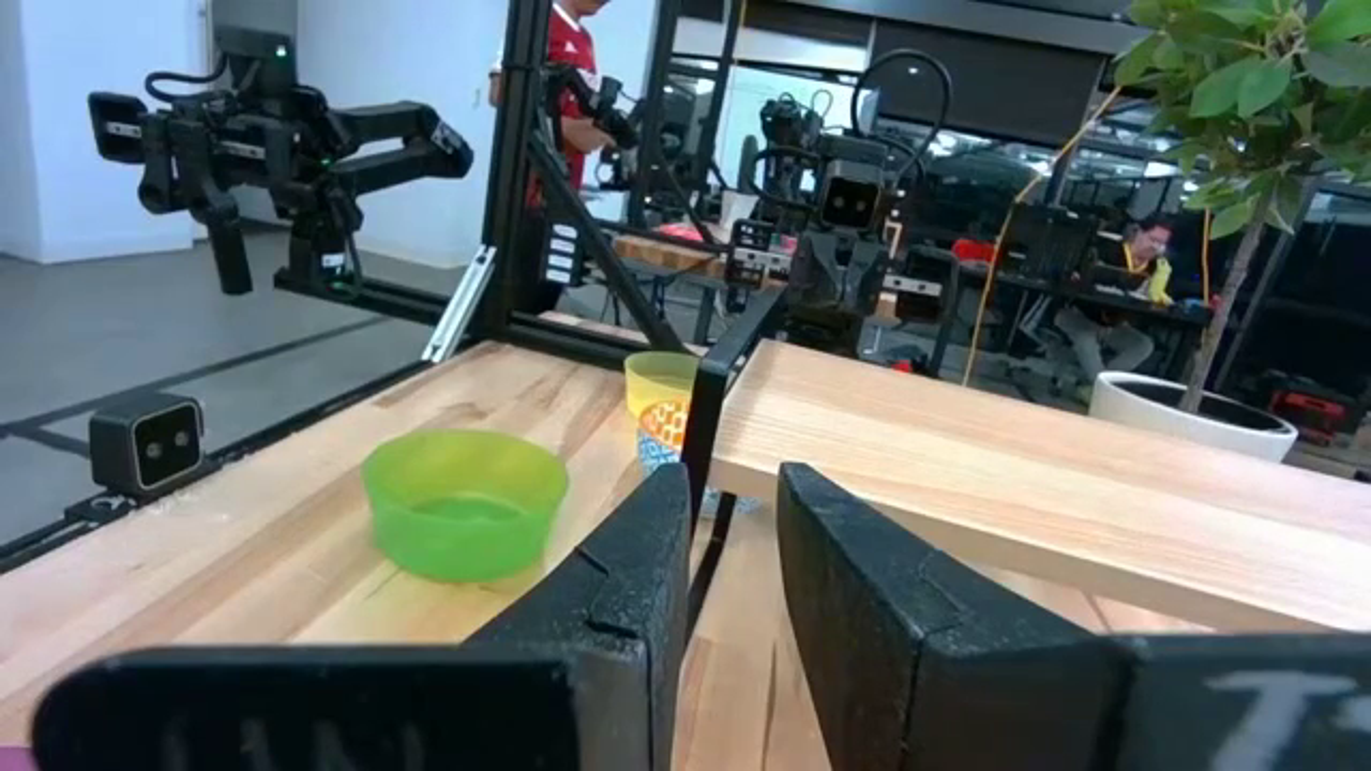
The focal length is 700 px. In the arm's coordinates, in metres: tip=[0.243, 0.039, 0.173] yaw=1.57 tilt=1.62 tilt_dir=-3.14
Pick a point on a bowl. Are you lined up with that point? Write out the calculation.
Bowl: pixel (463, 485)
Going straight down, the gripper lands: below the picture
Gap right in the picture ≈ -0.122 m
Gap up in the picture ≈ 0.326 m
Picture right, in the arm's axes = (cos(yaw), sin(yaw)) = (cos(1.57), sin(1.57)) = (0.001, 1.000)
Picture up, in the arm's axes = (-sin(yaw), cos(yaw)) = (-1.000, 0.001)
Move = gap right × picture right + gap up × picture up = -0.122 × (0.001, 1.000) + 0.326 × (-1.000, 0.001) = (-0.326, -0.122) m
New position = tip + move = (0.243, 0.039) + (-0.326, -0.122) = (-0.083, -0.083) m
Distance to move = √((-0.326)² + (-0.122)²) = 0.348 m
Lined up (within 0.02 m)? 0.348 ≥ 0.02, so no
